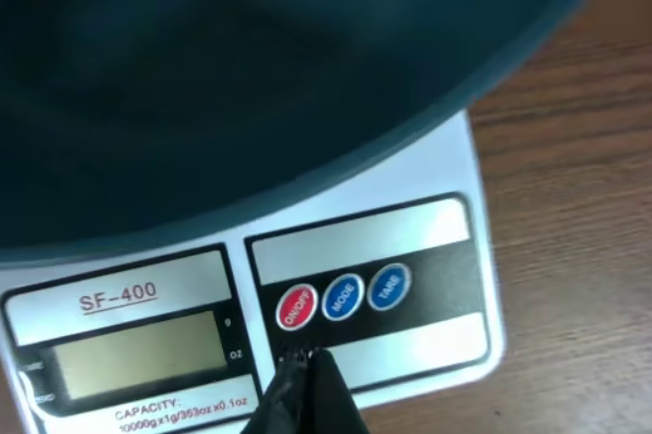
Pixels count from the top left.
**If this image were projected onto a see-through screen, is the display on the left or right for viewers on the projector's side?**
left

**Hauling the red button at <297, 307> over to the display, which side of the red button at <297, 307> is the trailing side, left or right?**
right

